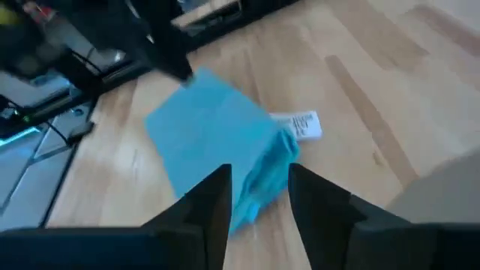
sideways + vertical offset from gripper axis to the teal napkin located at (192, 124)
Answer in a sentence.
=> To center the teal napkin located at (192, 124) on the tool axis, the gripper moves 7.1 cm to the left and 4.0 cm down.
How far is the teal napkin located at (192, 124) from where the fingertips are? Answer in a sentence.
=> Right now, the teal napkin located at (192, 124) is 21.4 cm from the gripper tips.
